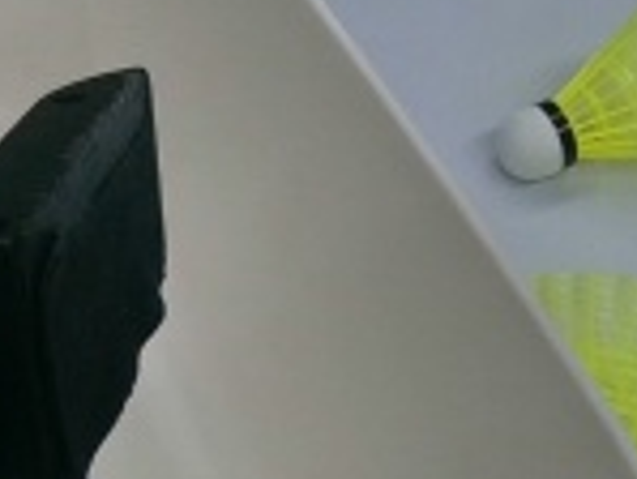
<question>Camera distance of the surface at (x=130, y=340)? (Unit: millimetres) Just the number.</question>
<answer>97</answer>
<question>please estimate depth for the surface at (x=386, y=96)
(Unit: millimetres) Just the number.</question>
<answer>147</answer>
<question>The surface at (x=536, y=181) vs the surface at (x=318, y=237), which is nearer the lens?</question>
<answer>surface at (x=318, y=237)</answer>
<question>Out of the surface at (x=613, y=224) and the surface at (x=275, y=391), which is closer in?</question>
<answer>surface at (x=275, y=391)</answer>
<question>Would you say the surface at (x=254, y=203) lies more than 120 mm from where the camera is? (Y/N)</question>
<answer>Y</answer>
